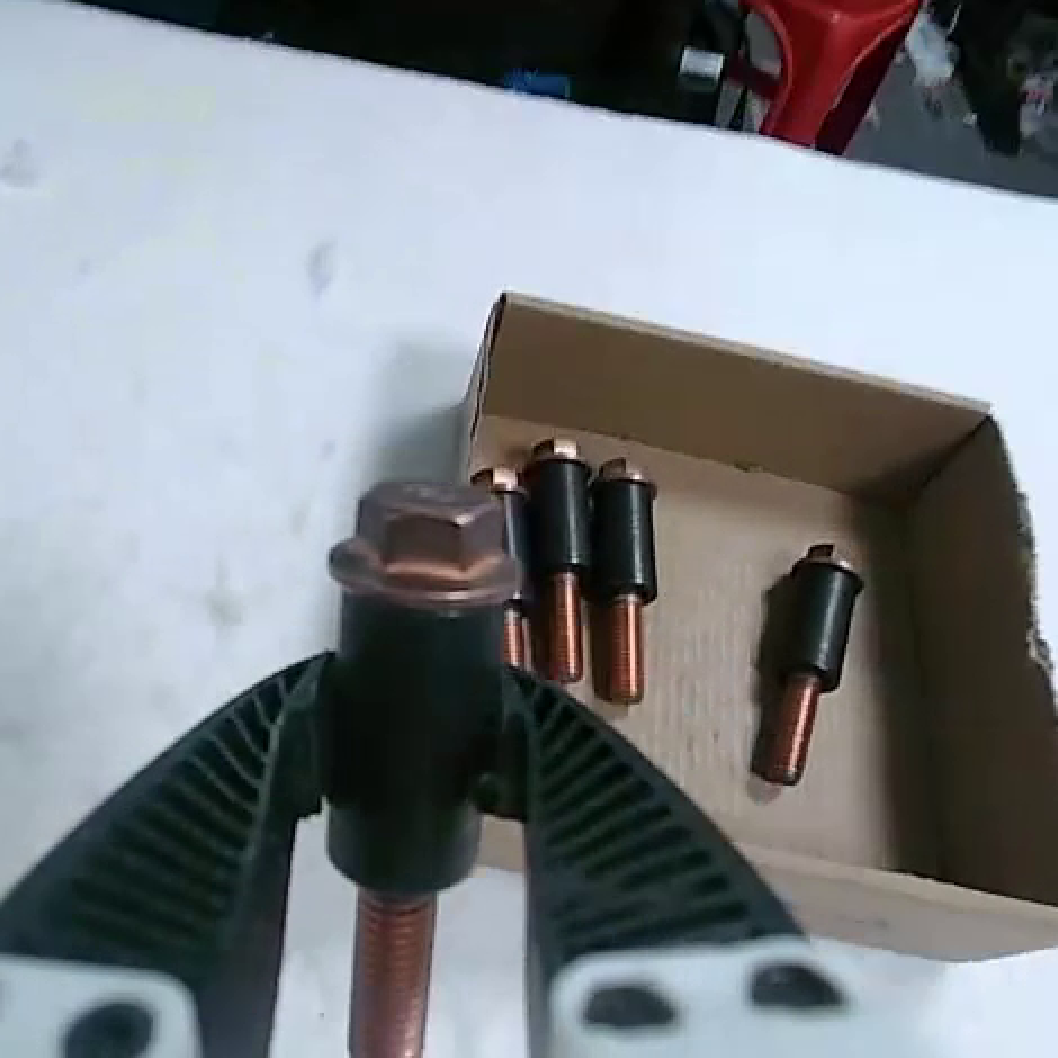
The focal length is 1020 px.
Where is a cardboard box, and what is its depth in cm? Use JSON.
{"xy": [924, 838], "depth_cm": 26.9}
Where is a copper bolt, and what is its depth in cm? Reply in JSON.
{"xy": [395, 928], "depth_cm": 12.9}
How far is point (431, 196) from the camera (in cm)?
37.8
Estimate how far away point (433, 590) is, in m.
0.115
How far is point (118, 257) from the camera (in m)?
0.348
